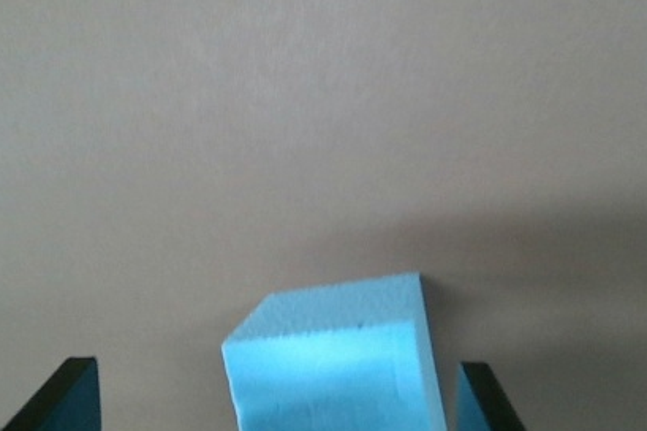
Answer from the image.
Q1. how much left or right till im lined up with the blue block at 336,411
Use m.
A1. 0.014 right

